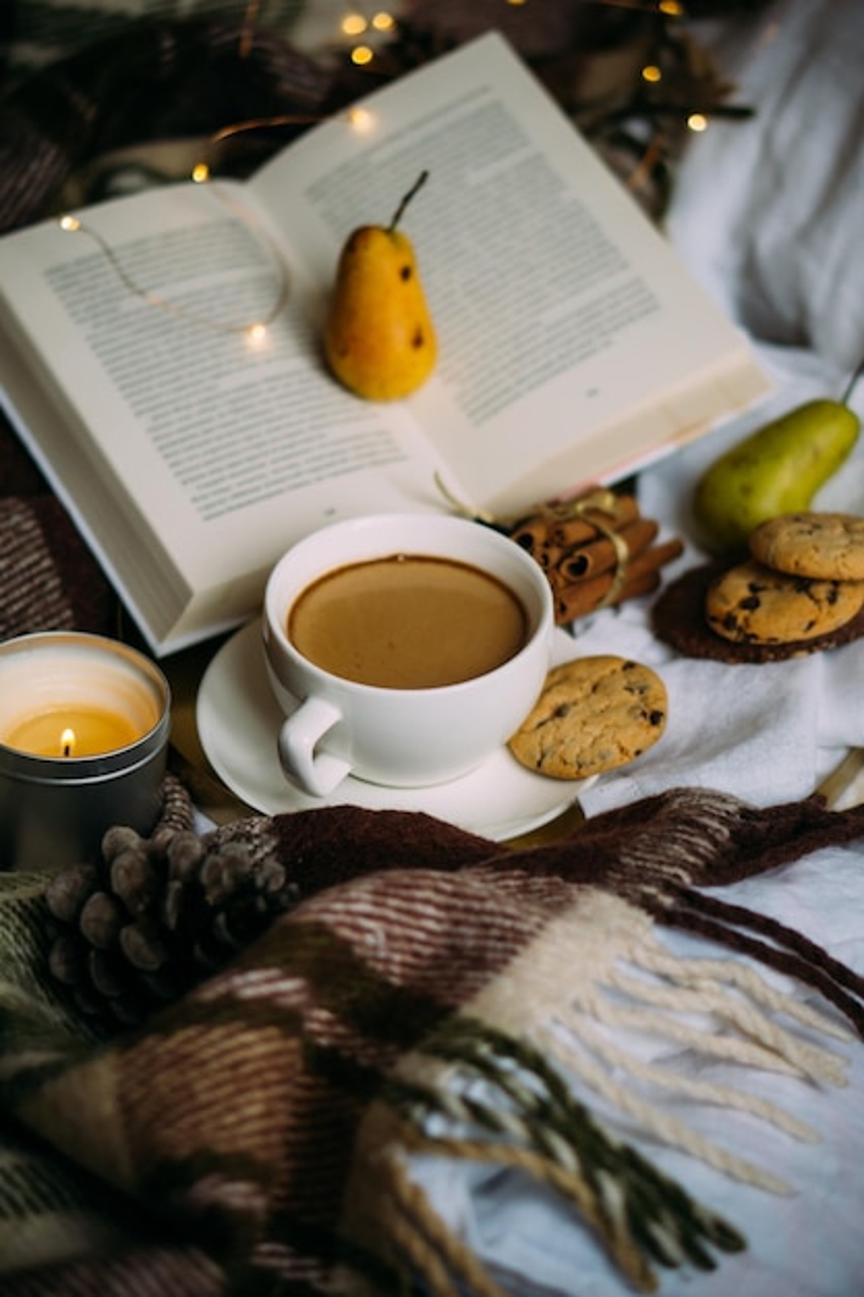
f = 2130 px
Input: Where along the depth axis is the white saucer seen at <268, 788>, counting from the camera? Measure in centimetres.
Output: about 80.3 centimetres
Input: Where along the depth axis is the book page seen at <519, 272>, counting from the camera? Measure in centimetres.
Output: about 96.8 centimetres
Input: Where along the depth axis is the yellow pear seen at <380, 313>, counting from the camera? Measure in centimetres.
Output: about 91.4 centimetres
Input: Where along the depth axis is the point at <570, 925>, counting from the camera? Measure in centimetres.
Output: about 69.0 centimetres
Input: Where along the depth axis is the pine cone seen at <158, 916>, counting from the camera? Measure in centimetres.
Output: about 71.2 centimetres
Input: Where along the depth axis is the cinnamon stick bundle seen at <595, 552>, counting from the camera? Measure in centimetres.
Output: about 87.9 centimetres
